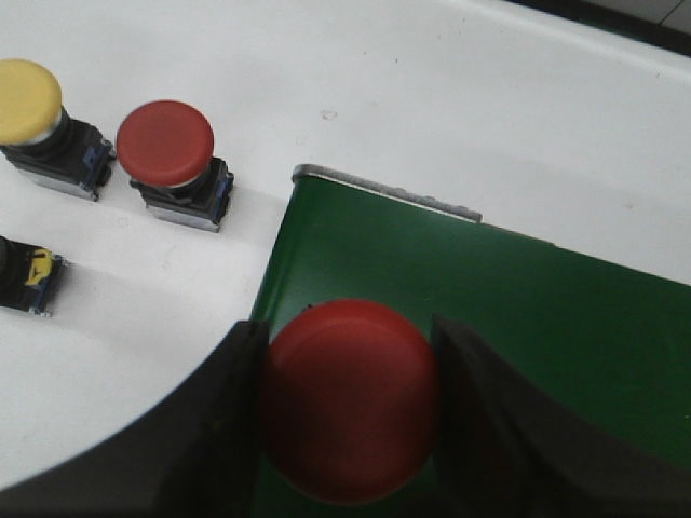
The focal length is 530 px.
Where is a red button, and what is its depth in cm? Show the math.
Position in the image: (164, 137)
Opposite edges: (117, 143), (213, 143)
Span in the image = 213 - 117 = 96 px
Actual span ≈ 3.8 cm
Distance = focal length × actual span / span in the image = 530 × 3.8 / 96 = 21.0 cm
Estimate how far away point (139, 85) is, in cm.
30.5
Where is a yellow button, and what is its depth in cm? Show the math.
Position in the image: (29, 91)
Opposite edges: (30, 62), (30, 138)
Span in the image = 138 - 62 = 76 px
Actual span ≈ 3.3 cm
Distance = focal length × actual span / span in the image = 530 × 3.3 / 76 = 23.0 cm
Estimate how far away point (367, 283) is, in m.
0.212
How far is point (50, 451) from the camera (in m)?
0.245
